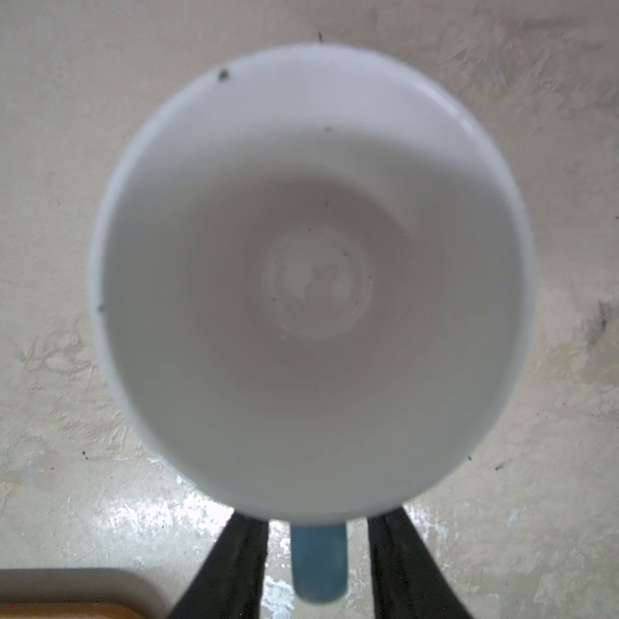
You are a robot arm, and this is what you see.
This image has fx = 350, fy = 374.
[request] Output the position of the mug relative to the camera: x, y, z in mm, axes x right, y up, z backward.
[reply] -3, 18, -165
[request] How is the blue handle positioned relative to the camera? Give its x, y, z in mm, where the axes are x right, y up, z backward.
[reply] 0, -53, -79
